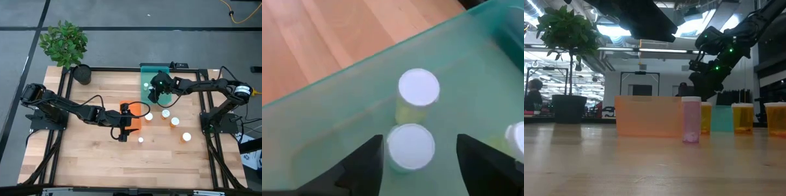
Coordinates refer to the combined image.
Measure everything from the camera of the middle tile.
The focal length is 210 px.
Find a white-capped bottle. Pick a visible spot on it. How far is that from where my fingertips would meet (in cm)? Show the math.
Where the fingertips would meet: at (426, 145), depth ≈ 10.9 cm
White-capped bottle: at (411, 147), depth ≈ 11.4 cm
Forward = object depth − fingertip depth = 11.4 − 10.9 = 0.5 cm
Right of the fingertips ≈ -0.7 cm
Down from the fingertips ≈ 0.2 cm
Distance = √(forward² + right² + down²) = √(0.5² + (-0.7)² + 0.2²) = 0.9 cm
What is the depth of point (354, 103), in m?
0.185
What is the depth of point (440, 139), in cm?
18.1
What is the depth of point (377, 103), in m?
0.189
